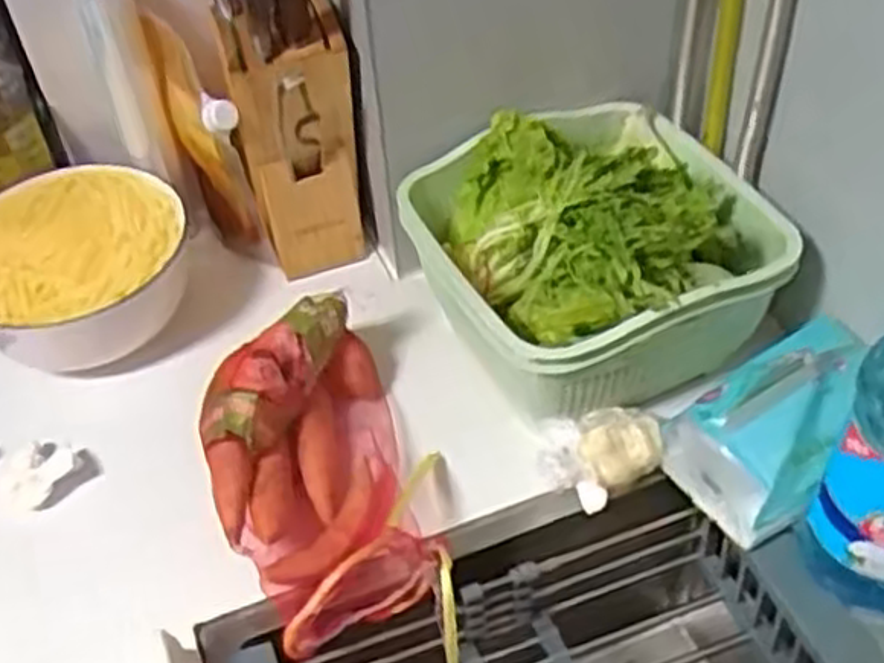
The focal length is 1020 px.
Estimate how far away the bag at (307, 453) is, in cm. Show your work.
Edges: (283, 314), (397, 615)
Real size ≈ 22.4 cm
Apparent size = √((397 − 283)² + (615 − 314)²) = 322 px
Depth = focal length × real size ÷ apparent size = 1020 × 22.4 ÷ 322 = 71.0 cm
